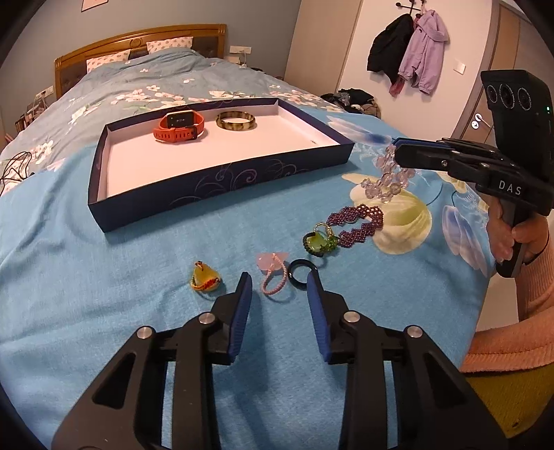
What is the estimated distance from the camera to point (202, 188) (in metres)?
0.169

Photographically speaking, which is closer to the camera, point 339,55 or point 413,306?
point 413,306

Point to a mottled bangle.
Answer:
(235,121)

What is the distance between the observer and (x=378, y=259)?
0.555 feet

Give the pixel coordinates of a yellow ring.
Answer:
(204, 279)

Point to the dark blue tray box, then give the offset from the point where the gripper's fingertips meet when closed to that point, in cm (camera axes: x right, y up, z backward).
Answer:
[222, 177], offset (-4.8, 7.4, -4.3)

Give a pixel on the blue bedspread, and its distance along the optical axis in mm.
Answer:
(404, 288), 152 mm

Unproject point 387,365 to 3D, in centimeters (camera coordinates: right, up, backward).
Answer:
(7.2, -9.5, -10.5)

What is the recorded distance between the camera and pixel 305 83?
2018 millimetres

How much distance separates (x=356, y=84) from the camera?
5.051 feet

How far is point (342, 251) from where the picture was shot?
16.8 cm

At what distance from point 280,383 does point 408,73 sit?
1719mm

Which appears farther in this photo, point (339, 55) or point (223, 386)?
point (339, 55)

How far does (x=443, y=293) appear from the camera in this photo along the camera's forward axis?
15.3 centimetres

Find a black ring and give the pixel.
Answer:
(301, 273)

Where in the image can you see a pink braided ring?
[272,268]

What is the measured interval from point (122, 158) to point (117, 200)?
0.401ft

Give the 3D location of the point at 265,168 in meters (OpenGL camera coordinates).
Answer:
(-0.014, 0.051, -0.195)

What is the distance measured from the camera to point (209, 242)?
0.495 feet

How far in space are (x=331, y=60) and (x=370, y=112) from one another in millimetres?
783

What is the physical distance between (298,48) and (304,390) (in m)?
2.773

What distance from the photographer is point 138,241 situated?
5.36 inches

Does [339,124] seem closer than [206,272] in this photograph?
No
